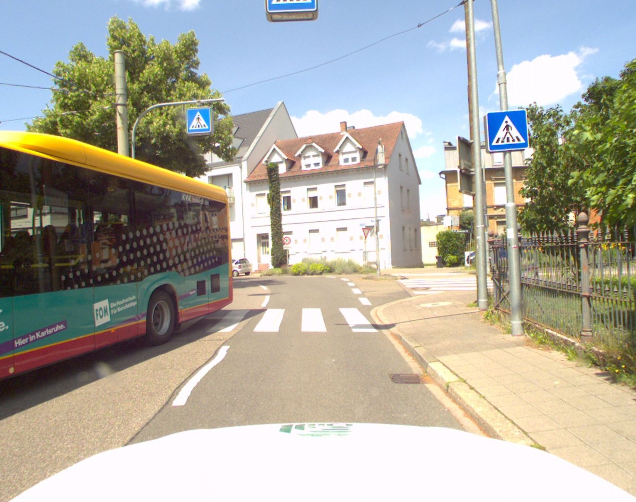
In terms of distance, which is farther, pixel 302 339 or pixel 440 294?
pixel 440 294

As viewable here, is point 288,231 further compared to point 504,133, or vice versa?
point 288,231

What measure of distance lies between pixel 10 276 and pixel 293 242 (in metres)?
33.6

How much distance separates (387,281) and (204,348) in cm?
1375

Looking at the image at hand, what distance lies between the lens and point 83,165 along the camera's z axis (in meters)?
6.16

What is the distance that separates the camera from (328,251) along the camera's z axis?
38816 millimetres

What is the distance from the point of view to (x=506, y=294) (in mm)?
8004

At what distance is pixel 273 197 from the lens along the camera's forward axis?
34975mm

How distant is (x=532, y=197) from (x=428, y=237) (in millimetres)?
50989

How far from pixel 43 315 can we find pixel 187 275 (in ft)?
11.7

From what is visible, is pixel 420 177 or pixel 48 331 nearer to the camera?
pixel 48 331

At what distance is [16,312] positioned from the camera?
193 inches

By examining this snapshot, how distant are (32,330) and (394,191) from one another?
3511 centimetres

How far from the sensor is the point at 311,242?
39.6 m

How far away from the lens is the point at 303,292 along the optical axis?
654 inches

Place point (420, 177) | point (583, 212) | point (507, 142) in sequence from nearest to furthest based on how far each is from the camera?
1. point (583, 212)
2. point (507, 142)
3. point (420, 177)

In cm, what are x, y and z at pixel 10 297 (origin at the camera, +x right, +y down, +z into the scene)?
(-333, 49, 485)

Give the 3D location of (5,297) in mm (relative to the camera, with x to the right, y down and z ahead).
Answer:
(-3349, 491, 4795)

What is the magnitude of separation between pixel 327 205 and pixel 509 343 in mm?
32782

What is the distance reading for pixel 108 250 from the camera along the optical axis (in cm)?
672

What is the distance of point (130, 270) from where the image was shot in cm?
706

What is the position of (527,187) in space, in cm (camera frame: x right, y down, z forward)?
(433, -129, 943)

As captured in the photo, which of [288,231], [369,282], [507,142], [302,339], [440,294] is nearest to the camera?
[507,142]
